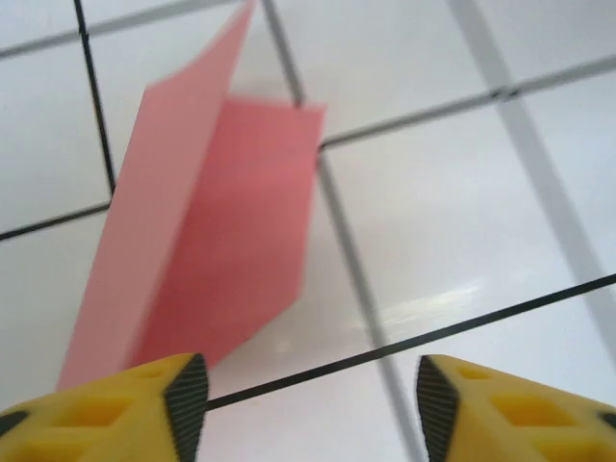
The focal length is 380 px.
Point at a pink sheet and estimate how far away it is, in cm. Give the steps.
Position in the image: (212, 221)
Edge pixels: (117, 183), (306, 239)
Size in the image = √((306 - 117)² + (239 - 183)²) = 197 px
Real size ≈ 9.6 cm
Depth = focal length · real size / size in the image = 380 · 9.6 / 197 = 18.5 cm
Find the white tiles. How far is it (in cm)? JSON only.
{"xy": [433, 242], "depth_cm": 17.5}
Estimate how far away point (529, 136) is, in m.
0.185
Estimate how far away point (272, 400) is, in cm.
16.2
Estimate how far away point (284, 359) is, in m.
0.165
